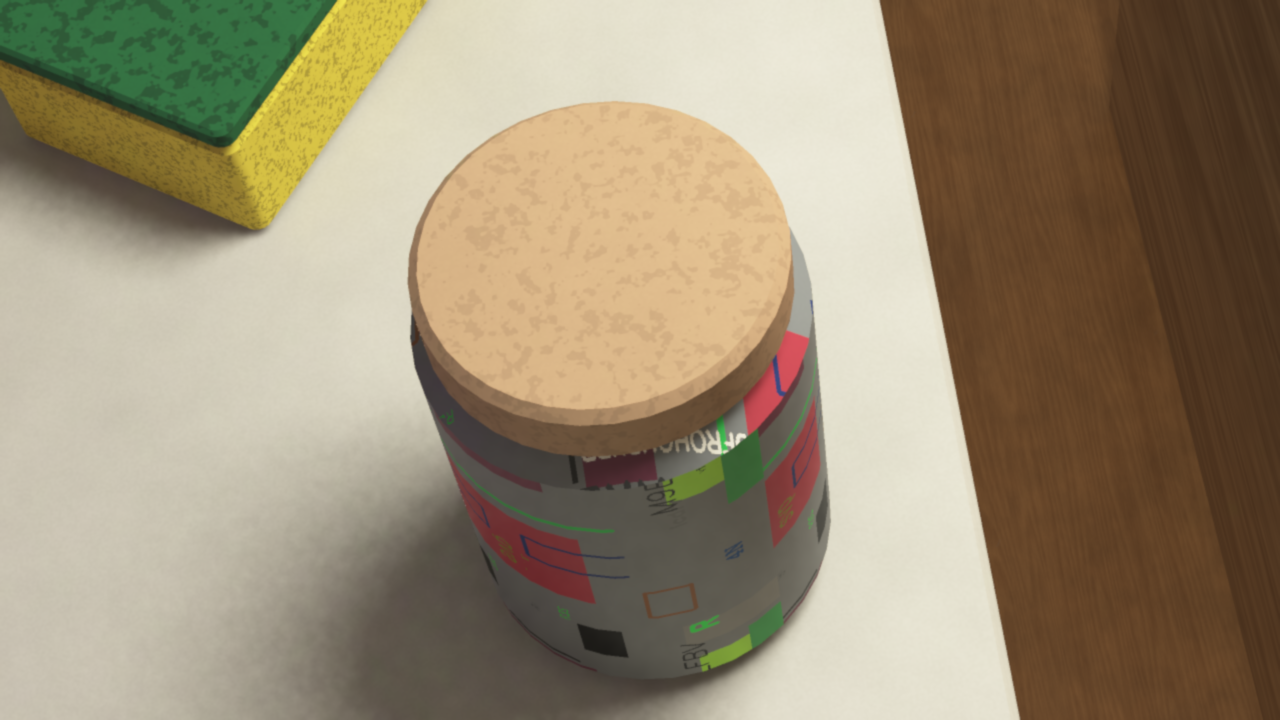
How far is the spot at (x=670, y=139) located from the jar at (x=626, y=384)? Reply in plain English.
I'd say 5.1 cm.

Distance of the jar at (x=626, y=384) from the lens? Reply in plain English.
Looks like 40.9 cm.

I want to know how far the spot at (x=1141, y=137) is from the camera. Reply in plain English.
Maybe 160.5 cm.

How far back from the lens is the spot at (x=284, y=153)? Reply in plain English.
Roughly 56.0 cm.

Estimate how far from the lens the spot at (x=1055, y=104) is. Reply in plain English.
The depth is 172.2 cm.

How much distance separates the camera from the spot at (x=621, y=404)? Reply in plain English.
Its depth is about 40.7 cm.

